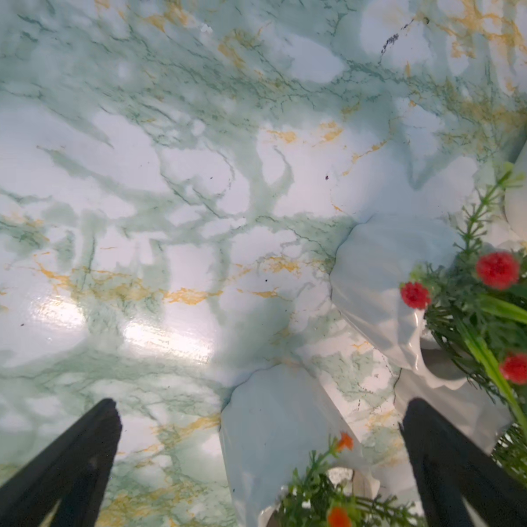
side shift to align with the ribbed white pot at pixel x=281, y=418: right by 1.7cm
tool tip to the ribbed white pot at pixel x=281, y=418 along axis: 5.8cm
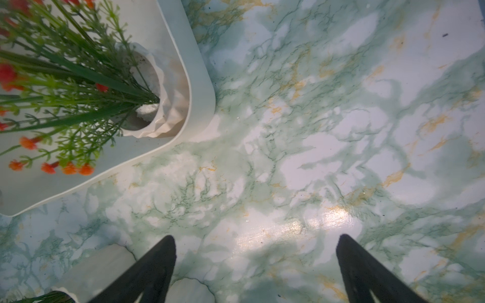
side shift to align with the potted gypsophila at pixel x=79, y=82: left by 11.7cm
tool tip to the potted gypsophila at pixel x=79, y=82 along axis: 5.8cm
